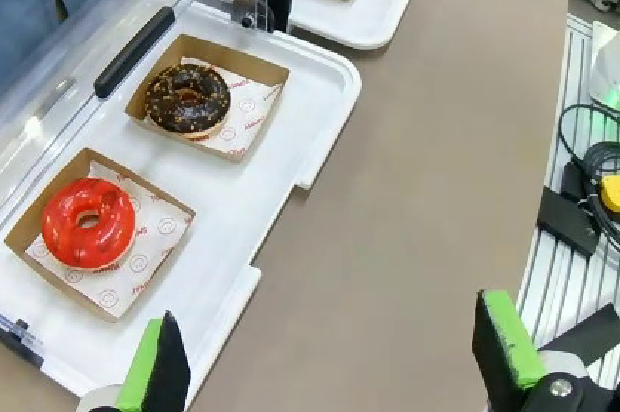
1. With left and right reversed by mistake, which of the red donut seen at (x=89, y=223) or the chocolate donut seen at (x=187, y=98) would be picked as 'the one on the left'?
The chocolate donut
2. Someone behind the camera is looking at the red donut seen at (x=89, y=223). Which way should they turn their head to see the chocolate donut seen at (x=187, y=98), right or left?
Right
